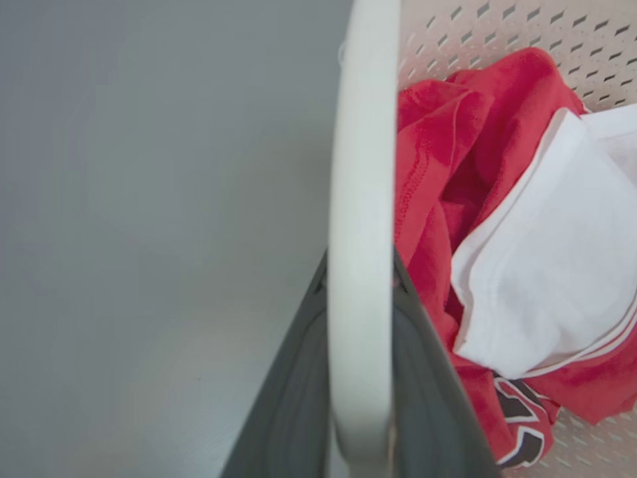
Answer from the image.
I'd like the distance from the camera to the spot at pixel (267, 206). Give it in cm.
I'd say 21.1 centimeters.
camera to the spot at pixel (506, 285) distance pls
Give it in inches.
About 5.5 inches from the camera.
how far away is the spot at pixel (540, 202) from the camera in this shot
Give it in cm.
The spot at pixel (540, 202) sits about 13.3 centimeters away.
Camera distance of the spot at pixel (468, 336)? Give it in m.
Roughly 0.132 meters.
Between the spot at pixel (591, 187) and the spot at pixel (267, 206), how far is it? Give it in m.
Around 0.177 meters, point to point.
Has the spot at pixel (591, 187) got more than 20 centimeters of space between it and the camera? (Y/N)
N.
